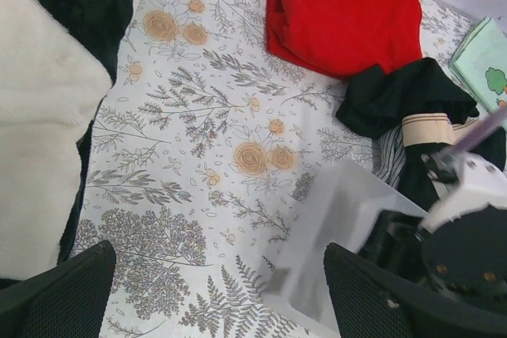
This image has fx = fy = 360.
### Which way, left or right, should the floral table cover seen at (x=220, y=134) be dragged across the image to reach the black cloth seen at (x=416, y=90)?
Right

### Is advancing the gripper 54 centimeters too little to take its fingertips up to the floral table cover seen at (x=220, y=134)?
No

